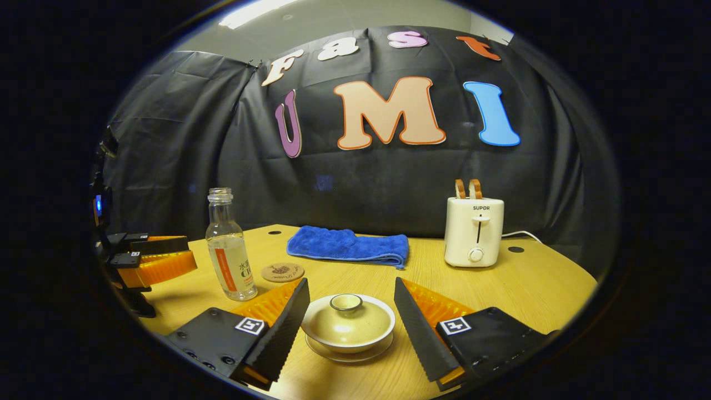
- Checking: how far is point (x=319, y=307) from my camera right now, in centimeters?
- 14.3 cm.
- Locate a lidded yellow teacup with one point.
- (x=348, y=324)
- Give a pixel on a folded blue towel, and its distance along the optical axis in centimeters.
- (x=350, y=244), 47.3 cm
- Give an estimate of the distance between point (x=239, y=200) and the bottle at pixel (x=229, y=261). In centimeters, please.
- 87.5 cm.
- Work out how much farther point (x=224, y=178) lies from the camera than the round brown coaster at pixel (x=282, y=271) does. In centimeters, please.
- 54.4 cm.
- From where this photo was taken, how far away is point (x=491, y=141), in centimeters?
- 43.9 cm.
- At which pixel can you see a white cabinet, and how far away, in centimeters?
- No white cabinet in view.
